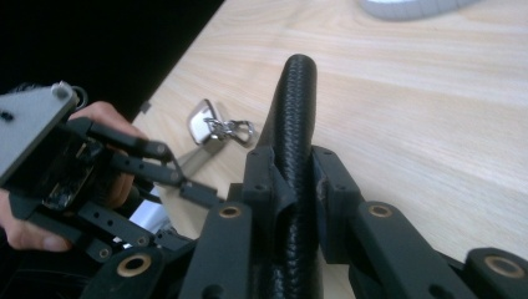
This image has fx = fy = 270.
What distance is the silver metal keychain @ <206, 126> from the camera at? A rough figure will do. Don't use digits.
two hundred eighty-five millimetres

